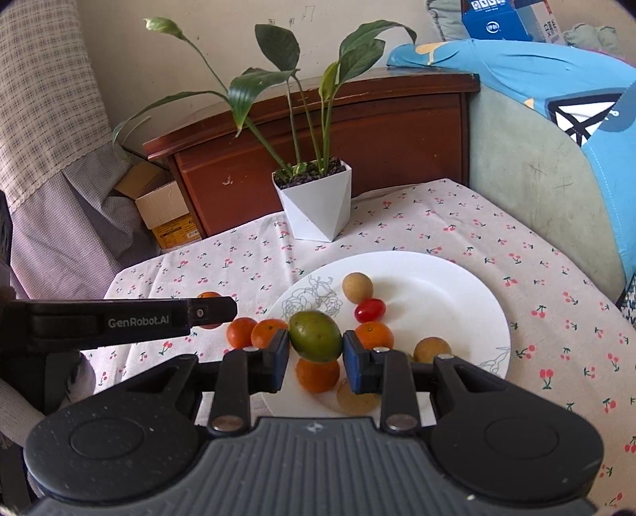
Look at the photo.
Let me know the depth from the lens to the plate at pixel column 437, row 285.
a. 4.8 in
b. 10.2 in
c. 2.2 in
b. 10.2 in
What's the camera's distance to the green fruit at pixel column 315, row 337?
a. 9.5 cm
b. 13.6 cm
b. 13.6 cm
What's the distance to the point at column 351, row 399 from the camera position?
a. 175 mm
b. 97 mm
a. 175 mm
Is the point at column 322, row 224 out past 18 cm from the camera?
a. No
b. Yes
b. Yes
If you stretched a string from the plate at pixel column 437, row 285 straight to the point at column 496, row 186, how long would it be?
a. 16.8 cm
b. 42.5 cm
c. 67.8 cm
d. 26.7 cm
d. 26.7 cm
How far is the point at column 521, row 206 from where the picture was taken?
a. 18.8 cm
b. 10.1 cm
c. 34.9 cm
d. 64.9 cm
c. 34.9 cm
